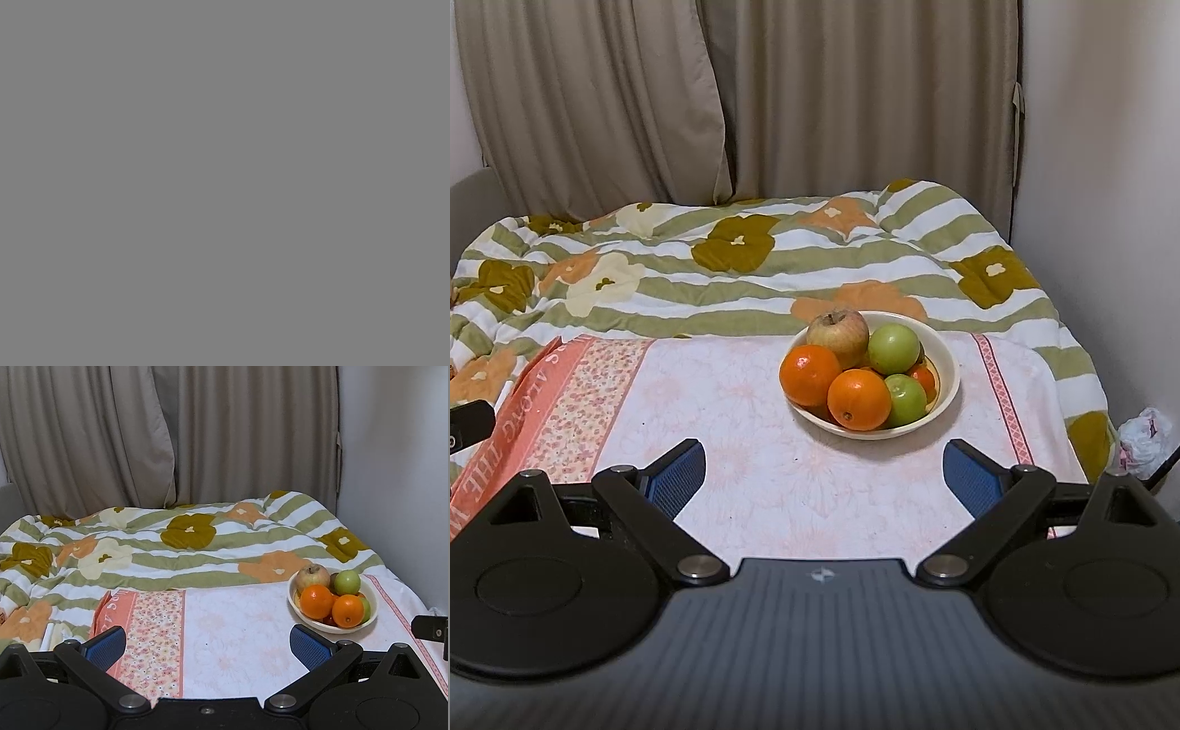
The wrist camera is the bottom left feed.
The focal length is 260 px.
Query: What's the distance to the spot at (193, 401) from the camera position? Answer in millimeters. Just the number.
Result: 1260
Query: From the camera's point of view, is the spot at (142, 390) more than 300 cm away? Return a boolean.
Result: false
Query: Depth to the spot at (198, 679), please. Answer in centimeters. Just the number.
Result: 36.2
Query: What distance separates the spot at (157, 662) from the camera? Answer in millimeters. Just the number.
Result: 389
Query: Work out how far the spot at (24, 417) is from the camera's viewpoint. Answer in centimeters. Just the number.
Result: 108.1
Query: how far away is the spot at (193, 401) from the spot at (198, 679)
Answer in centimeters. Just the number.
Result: 137.3
